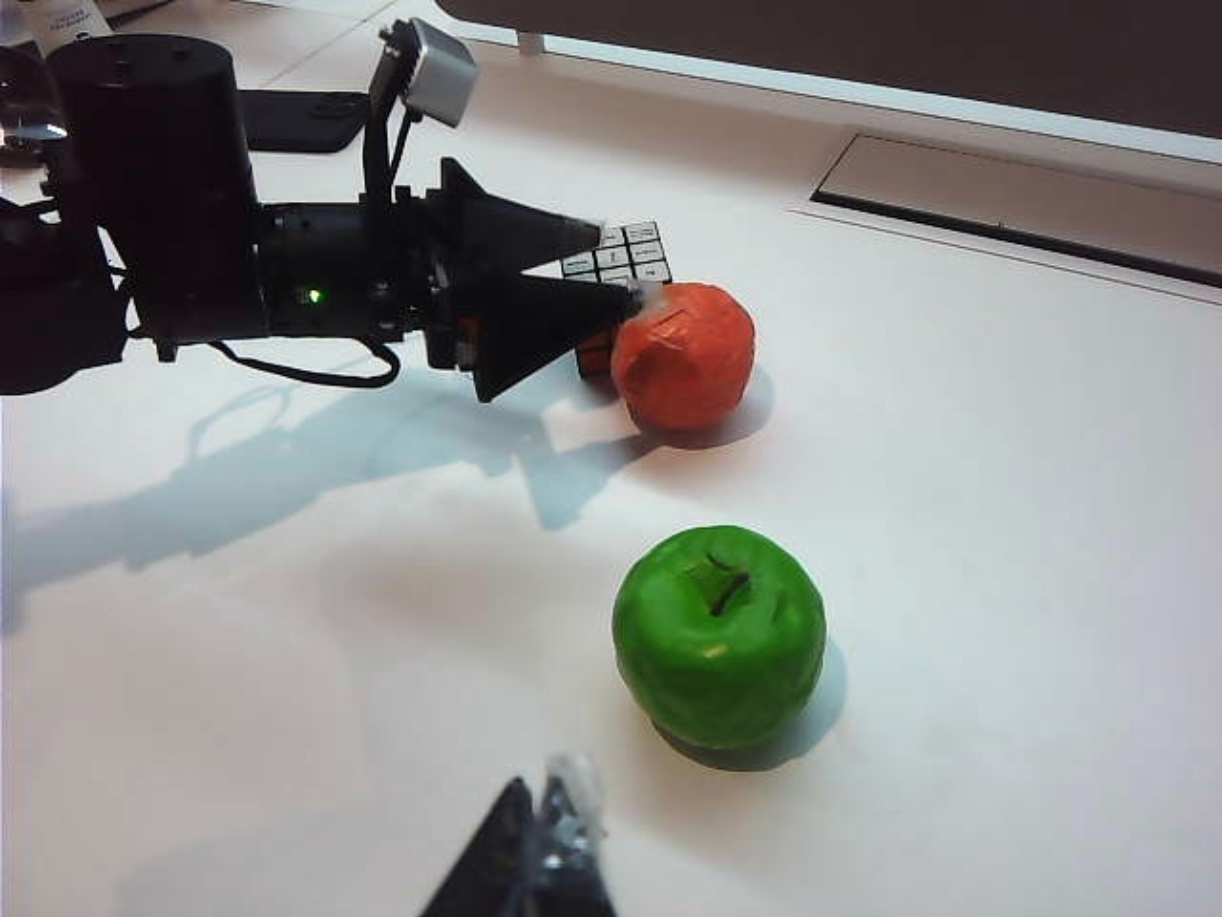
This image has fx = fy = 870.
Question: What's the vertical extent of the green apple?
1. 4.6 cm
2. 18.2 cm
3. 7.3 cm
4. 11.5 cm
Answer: 3.

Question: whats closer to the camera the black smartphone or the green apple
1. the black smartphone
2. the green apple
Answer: 2.

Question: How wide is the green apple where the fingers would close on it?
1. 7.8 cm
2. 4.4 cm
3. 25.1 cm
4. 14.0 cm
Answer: 1.

